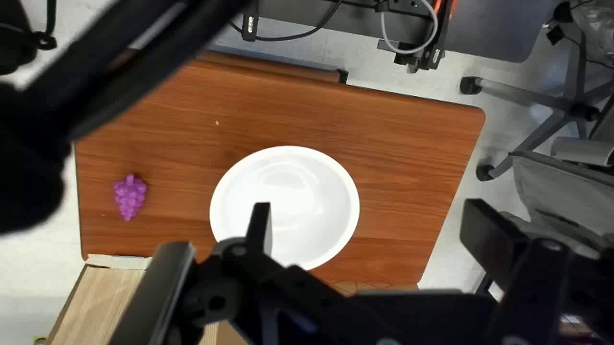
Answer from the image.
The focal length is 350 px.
Q: So how far away from us is the spot at column 386, row 72 in this picture?
A: As far as I can tell, the spot at column 386, row 72 is 123.0 cm from the camera.
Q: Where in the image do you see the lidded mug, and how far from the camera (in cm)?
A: I can't see the lidded mug here.
Q: At which pixel can you see any table, and how far away, in cm?
A: column 412, row 158, 54.9 cm
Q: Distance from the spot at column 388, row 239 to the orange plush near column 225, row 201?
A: I don't see an orange plush.
Q: Compute the depth of the bowl near column 288, row 191 in camera coordinates.
A: The bowl near column 288, row 191 appears at a camera distance of 53.9 cm.
